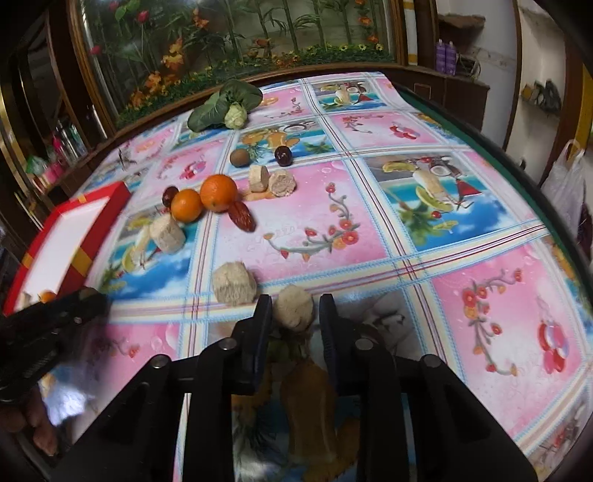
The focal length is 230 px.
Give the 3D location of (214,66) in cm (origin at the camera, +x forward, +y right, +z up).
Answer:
(86.0, -41.3, 91.7)

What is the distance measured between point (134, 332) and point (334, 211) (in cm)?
17.4

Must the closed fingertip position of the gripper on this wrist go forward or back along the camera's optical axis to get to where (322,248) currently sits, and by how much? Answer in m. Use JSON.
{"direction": "forward", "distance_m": 0.019}

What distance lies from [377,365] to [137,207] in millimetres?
290

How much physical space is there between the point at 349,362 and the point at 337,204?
0.126 metres

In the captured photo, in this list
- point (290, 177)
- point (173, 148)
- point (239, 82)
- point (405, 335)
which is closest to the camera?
point (405, 335)

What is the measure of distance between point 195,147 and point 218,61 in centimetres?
97.1

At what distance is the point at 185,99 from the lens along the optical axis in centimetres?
89.4

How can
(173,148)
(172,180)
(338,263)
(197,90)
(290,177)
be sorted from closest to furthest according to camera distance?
(338,263)
(290,177)
(172,180)
(173,148)
(197,90)

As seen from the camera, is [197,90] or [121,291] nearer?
[121,291]

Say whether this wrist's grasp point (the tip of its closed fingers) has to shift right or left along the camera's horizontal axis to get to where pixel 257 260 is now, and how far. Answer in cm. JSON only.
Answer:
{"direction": "left", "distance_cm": 2.6}

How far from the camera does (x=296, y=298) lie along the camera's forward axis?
11.9 cm

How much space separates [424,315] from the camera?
0.107 meters

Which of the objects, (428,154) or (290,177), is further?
(428,154)

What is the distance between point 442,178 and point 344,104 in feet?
0.806

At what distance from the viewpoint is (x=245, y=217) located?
164 millimetres

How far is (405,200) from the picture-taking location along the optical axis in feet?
0.540

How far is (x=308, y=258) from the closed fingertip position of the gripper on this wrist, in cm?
3.3

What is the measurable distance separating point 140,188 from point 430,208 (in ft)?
1.146

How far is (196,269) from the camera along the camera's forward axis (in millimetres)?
154

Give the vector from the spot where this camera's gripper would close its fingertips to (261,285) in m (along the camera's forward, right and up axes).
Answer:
(0.008, -0.021, 0.011)

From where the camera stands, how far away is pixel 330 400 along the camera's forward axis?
89 millimetres

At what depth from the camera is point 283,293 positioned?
0.398 ft

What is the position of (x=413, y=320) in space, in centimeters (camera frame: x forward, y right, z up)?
(10.6, 6.5, -4.1)

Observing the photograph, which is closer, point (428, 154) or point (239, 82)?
point (428, 154)

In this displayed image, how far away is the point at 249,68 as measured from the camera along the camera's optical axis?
88.2 cm

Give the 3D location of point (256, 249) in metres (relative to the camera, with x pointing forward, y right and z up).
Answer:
(0.156, -0.026, -0.004)
